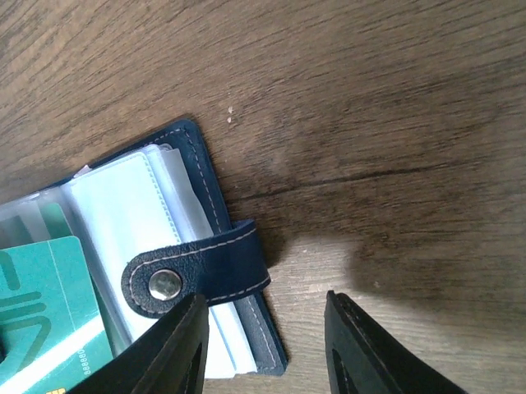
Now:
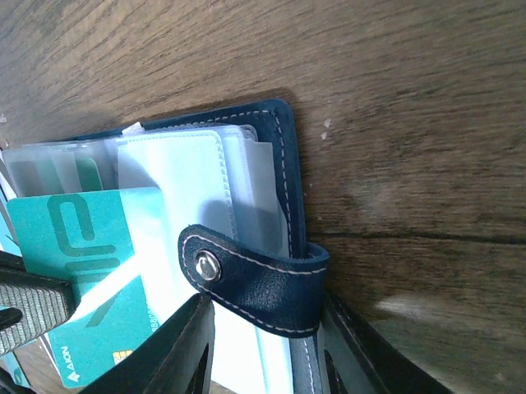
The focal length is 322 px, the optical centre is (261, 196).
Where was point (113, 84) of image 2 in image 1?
[60, 101]
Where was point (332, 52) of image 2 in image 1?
[225, 57]
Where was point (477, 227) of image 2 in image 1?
[339, 171]
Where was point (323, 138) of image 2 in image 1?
[229, 121]
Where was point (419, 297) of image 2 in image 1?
[315, 235]
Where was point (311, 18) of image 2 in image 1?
[208, 33]
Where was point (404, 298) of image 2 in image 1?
[305, 239]
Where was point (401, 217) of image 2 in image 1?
[291, 173]
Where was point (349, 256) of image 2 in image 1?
[262, 213]
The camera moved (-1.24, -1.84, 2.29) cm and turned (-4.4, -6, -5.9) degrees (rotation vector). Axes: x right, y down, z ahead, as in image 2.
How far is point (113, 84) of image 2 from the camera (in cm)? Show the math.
Same point in image 1: (60, 101)
Lens distortion: small
Corrected for the turn = (60, 101) rotated by (4.4, 6, 5.9) degrees = (111, 62)
Disparity in y = 62 - 84 = -22 px
Pixels from centre = 62 - 196 = -134 px
Depth = (focal length · move down - pixels from centre · move ahead) / disparity = (322 · (-1.84) - (-134) · 2.29) / (-22) = (-592.48 - (-306.86)) / (-22) = -285.62 / (-22) = 13.0 cm
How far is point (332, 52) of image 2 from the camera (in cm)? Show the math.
Same point in image 1: (225, 57)
Lens distortion: small
Corrected for the turn = (225, 57) rotated by (4.4, 6, 5.9) degrees = (274, 26)
Disparity in x = 274 - 332 = -58 px
Pixels from centre = 274 - 261 = 13 px
Depth = (focal length · move right - pixels from centre · move ahead) / disparity = (322 · (-1.24) - 13 · 2.29) / (-58) = (-399.28 - 29.77) / (-58) = -429.05 / (-58) = 7.4 cm
